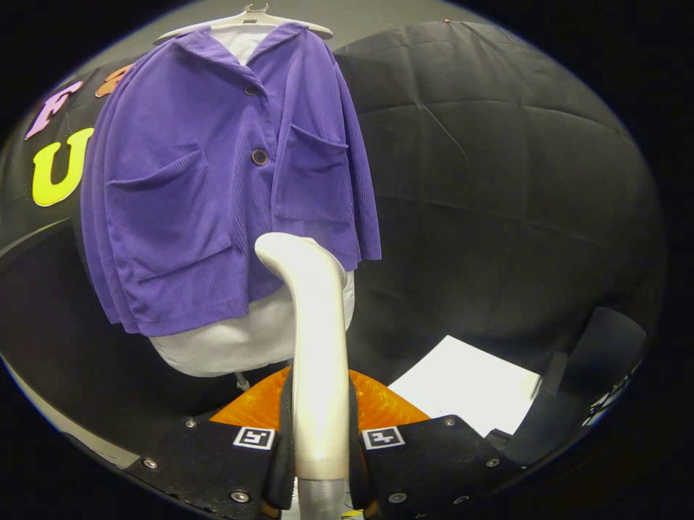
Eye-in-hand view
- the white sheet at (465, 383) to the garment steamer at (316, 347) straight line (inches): 22
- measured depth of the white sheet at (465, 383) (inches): 18
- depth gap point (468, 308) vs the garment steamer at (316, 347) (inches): 20
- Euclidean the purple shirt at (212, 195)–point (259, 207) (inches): 2
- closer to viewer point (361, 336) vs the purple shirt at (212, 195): purple shirt at (212, 195)
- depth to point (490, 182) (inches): 19
